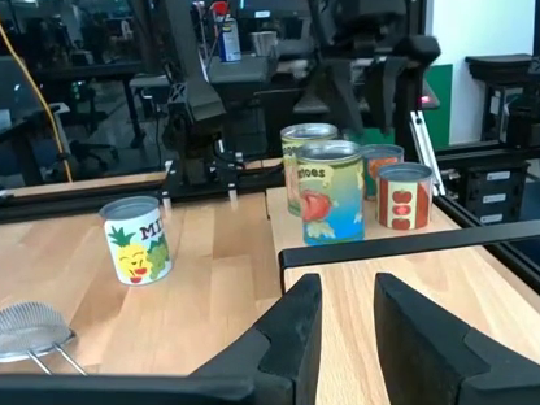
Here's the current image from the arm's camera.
Check the distance from my fingertips to the green can at (x=312, y=129). Roughly is fine. Use a full sentence. Answer: The straight-line distance between the gripper tips and the green can at (x=312, y=129) is 420 mm.
